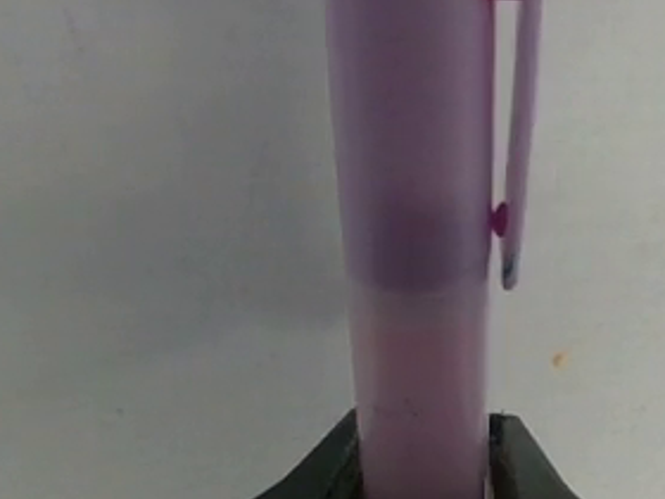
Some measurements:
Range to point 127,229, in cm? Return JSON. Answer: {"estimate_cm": 16.7}
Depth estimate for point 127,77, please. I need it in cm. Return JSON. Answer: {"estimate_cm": 15.9}
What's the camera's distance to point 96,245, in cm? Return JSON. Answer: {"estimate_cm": 16.6}
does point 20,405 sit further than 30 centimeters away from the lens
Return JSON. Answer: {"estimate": false}
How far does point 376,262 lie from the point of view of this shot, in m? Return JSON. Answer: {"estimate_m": 0.086}
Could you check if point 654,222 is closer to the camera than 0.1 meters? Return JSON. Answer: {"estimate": false}
